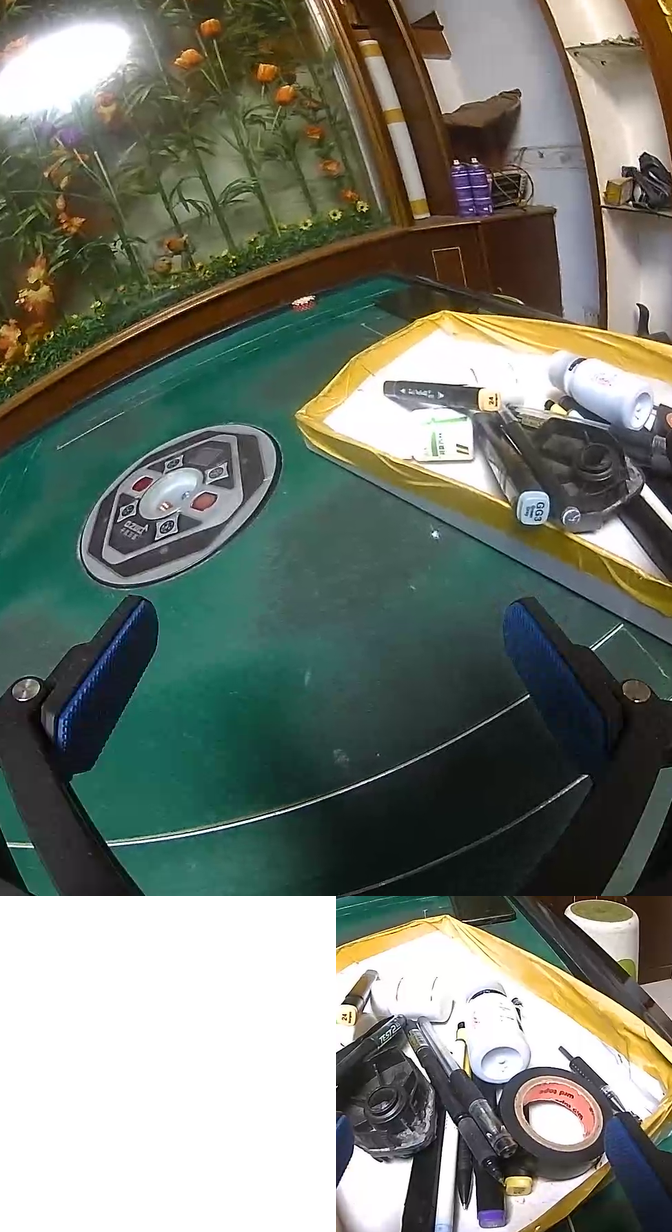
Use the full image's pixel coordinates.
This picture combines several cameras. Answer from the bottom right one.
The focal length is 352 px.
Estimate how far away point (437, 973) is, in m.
0.319
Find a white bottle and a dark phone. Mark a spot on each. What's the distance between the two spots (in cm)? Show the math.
White bottle: at (496, 1033), depth: about 18.9 cm
Dark phone: at (482, 904), depth: about 48.0 cm
Offset across the image: about 16.8 cm
Depth offset = 48.0 - 18.9 = 29.1 cm
Total distance = sqrt(offset across the image^2 + depth offset^2) = sqrt(16.8^2 + 29.1^2) = 33.6 cm
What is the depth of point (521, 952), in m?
0.265
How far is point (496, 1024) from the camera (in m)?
0.193
